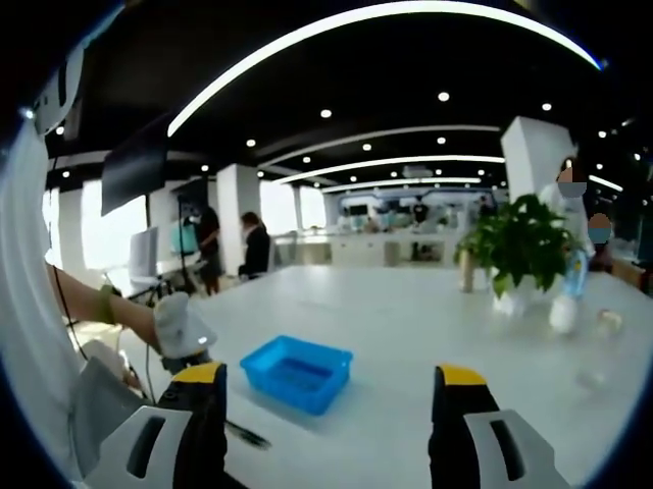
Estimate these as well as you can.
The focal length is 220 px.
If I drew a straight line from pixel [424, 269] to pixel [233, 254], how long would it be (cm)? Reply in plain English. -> ~341.7 cm
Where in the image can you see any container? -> [297, 372]
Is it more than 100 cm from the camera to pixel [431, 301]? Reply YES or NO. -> NO.
